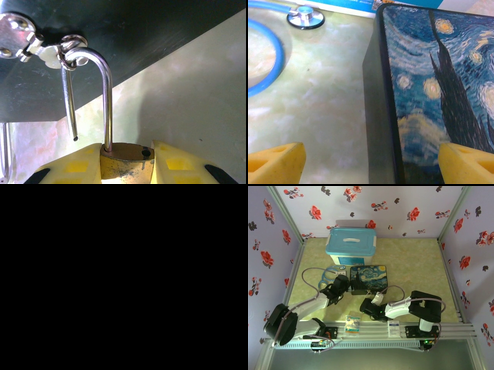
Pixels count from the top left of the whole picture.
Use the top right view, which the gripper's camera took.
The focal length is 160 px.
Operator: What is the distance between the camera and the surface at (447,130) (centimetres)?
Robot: Roughly 10.5 centimetres.
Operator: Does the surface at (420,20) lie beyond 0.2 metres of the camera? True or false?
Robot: False.
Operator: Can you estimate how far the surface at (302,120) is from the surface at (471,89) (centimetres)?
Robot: Roughly 15.7 centimetres.
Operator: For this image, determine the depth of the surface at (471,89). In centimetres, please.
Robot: Roughly 12.1 centimetres.
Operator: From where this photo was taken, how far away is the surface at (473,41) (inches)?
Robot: Roughly 5.5 inches.
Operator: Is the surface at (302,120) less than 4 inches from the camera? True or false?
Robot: False.
